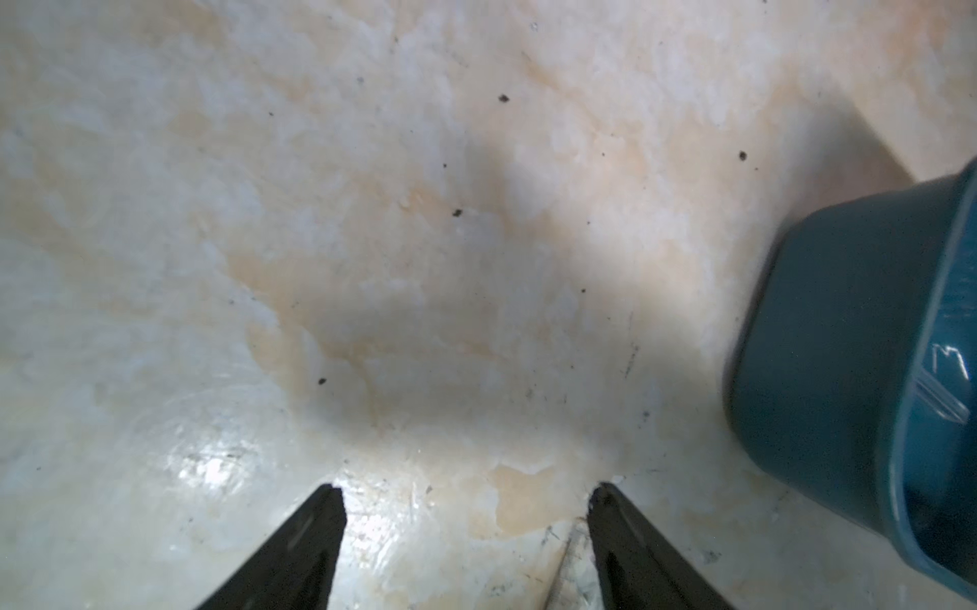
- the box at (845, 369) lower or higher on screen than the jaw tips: Higher.
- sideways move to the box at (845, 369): Right: 15 cm.
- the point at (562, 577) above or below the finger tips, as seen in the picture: Below.
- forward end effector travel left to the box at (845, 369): 5 cm.
